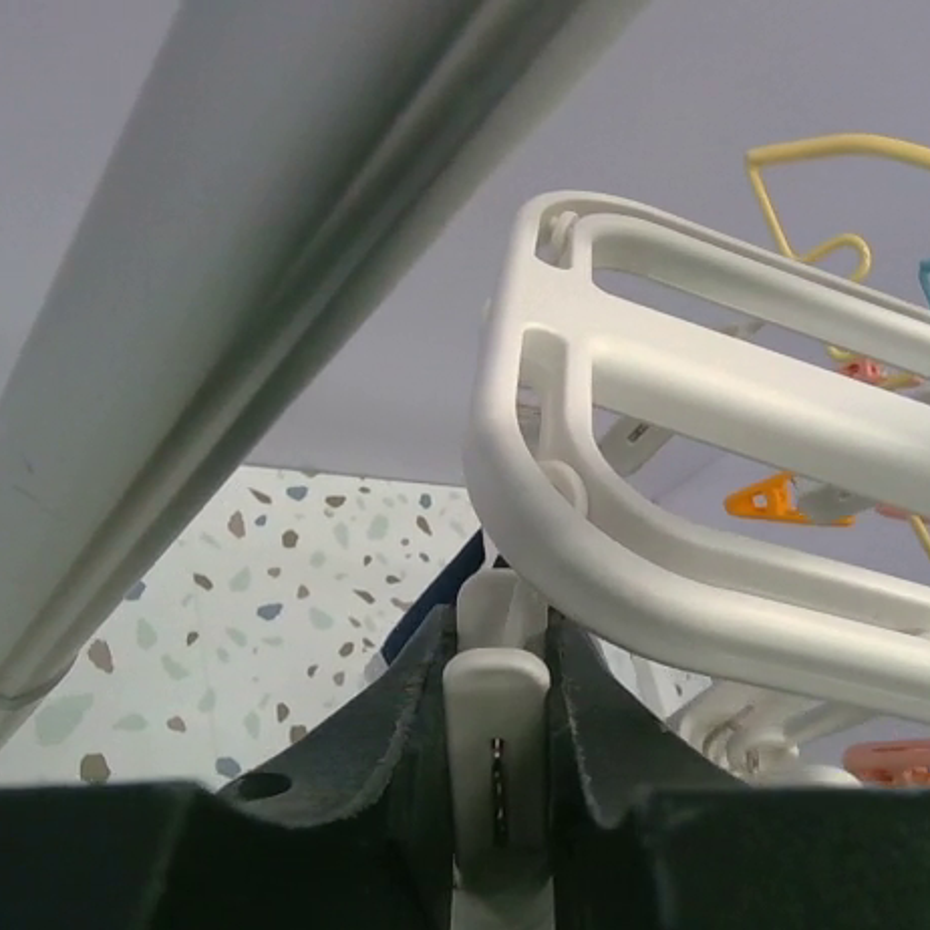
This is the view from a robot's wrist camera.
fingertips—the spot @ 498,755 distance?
Approx. 4.3 cm.

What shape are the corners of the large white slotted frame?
The corners of the white frame are rounded.

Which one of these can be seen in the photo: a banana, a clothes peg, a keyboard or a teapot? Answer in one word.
Peg

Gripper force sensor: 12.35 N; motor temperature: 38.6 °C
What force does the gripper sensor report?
The gripper force sensor reports 12.35 N.

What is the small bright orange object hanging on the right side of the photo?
It is a plastic clip, like a clothes peg.

